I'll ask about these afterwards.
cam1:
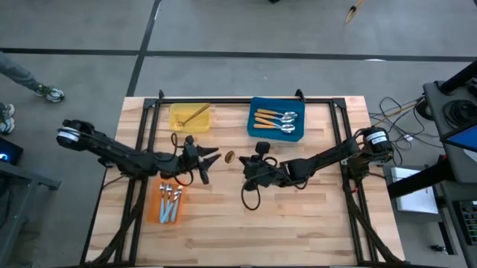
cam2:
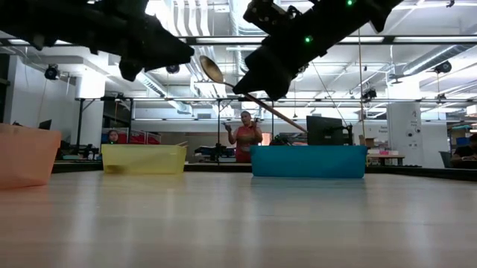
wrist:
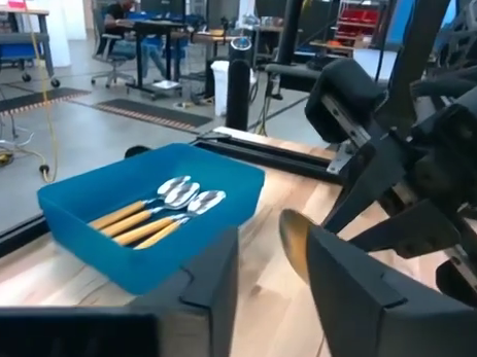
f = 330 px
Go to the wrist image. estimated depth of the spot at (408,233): 0.19 meters
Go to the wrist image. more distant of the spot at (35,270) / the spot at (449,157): the spot at (35,270)
